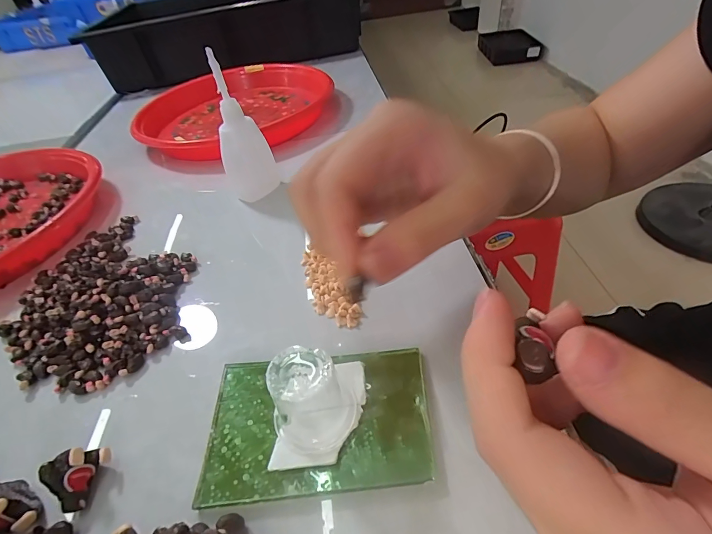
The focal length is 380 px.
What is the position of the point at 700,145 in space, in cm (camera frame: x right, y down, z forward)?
(24.4, -8.6, 26.7)

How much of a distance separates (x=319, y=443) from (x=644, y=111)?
30.1cm

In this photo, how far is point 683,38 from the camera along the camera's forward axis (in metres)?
0.246

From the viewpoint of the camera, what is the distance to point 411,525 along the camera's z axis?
14.8cm

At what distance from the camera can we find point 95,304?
239 millimetres

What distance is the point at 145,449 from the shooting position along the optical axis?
184 millimetres

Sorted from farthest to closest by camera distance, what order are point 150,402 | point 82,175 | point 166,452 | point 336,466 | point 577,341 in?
point 82,175 > point 150,402 > point 166,452 > point 336,466 > point 577,341

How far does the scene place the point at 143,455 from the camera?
18.2cm

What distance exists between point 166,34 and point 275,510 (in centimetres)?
65.2

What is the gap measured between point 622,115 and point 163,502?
0.369m

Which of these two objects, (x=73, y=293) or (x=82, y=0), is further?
(x=82, y=0)

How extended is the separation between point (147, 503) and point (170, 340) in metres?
0.088

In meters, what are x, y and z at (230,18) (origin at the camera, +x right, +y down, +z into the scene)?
(-0.193, -0.384, 0.580)

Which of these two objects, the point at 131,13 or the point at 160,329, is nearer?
the point at 160,329

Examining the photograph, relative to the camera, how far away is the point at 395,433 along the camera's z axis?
169 mm

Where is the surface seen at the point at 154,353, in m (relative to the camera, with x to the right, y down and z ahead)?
(-0.118, 0.051, 0.221)

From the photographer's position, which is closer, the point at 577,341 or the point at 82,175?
the point at 577,341

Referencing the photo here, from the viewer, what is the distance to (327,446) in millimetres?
166

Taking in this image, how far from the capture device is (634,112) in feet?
0.880

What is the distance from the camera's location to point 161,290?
248 millimetres

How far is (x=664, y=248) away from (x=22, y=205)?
1.567 m

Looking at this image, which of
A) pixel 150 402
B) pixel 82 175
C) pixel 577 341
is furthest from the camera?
pixel 82 175

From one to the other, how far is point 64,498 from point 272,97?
48.0 cm
